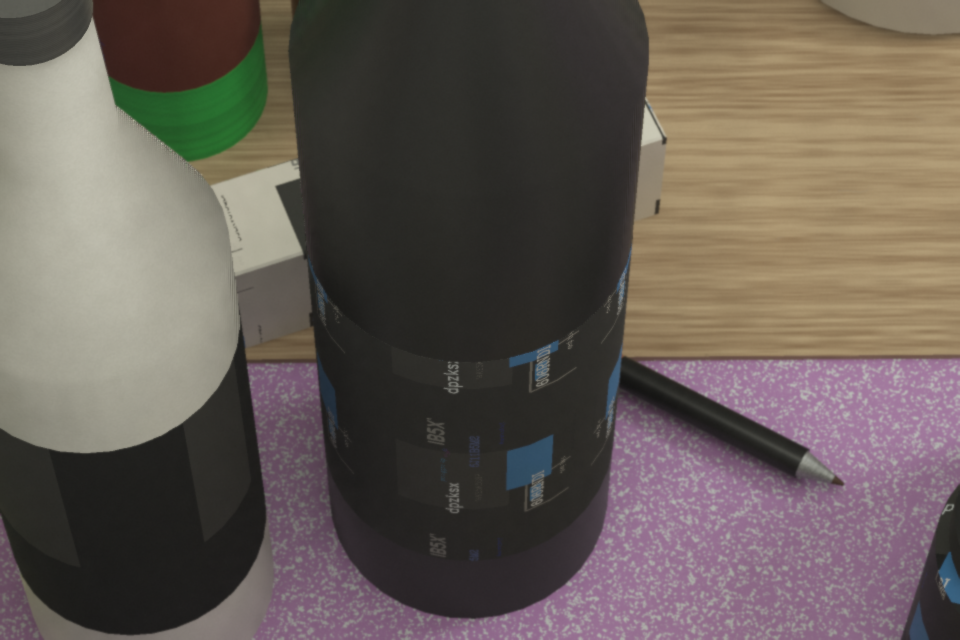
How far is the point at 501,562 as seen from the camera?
2.657ft

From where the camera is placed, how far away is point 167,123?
2.975ft

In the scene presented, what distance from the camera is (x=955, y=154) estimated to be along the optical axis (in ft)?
3.048

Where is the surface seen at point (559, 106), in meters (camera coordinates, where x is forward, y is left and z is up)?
(0.637, -0.019, 0.050)

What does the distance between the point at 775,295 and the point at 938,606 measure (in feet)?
0.551

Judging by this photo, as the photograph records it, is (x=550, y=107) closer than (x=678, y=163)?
Yes

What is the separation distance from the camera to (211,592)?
789 mm

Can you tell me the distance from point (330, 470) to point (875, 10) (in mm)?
268

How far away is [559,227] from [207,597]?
0.620 ft

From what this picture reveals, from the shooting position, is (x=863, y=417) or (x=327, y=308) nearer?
(x=327, y=308)

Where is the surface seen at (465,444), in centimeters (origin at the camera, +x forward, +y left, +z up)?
(74.6, 0.4, -3.4)

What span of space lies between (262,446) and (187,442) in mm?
158

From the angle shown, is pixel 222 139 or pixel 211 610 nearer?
pixel 211 610

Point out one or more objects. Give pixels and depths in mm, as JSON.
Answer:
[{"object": "pen", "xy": [722, 422], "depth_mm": 863}]

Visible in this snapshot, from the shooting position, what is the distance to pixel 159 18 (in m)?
0.859

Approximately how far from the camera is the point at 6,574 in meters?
0.848

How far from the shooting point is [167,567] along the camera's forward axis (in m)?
0.762

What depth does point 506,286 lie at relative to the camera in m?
0.679
